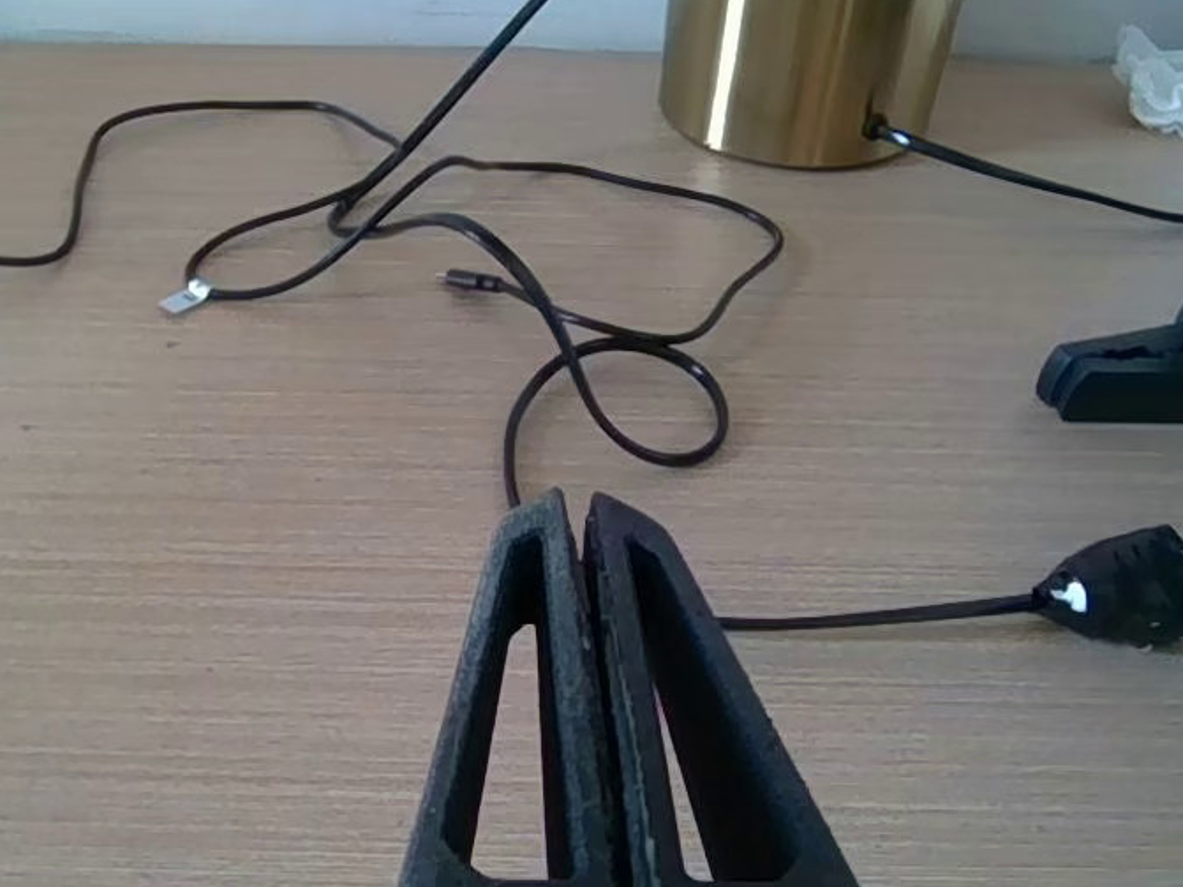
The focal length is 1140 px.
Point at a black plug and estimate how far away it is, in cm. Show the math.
Pixel: (1132, 595)
Endpoints: (1119, 536), (1155, 645)
Apparent span = sqrt((1155 - 1119)^2 + (645 - 536)^2) = 115 px
Actual span: about 3.1 cm
Depth = focal length * actual span / apparent span = 1140 * 3.1 / 115 = 30.7 cm
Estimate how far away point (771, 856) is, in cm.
8.5
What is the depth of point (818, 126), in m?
0.479
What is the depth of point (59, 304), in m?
0.420
